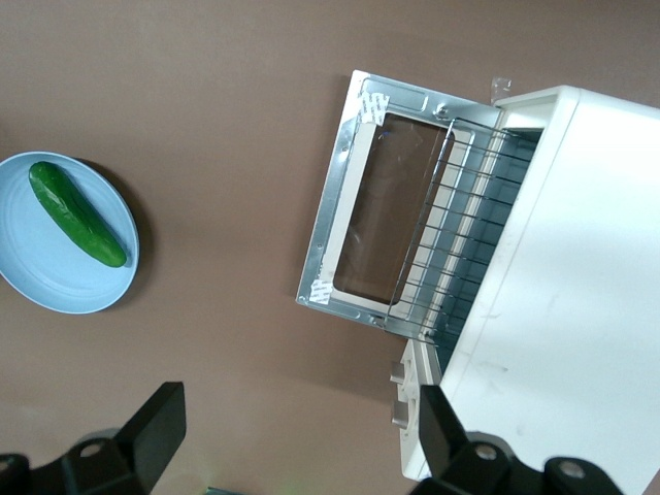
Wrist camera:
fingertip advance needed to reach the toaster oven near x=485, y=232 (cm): 29.8
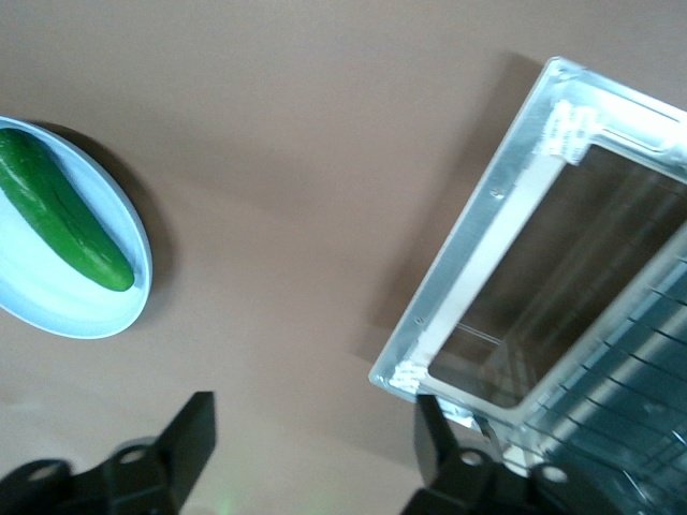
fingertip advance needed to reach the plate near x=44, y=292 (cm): 27.9
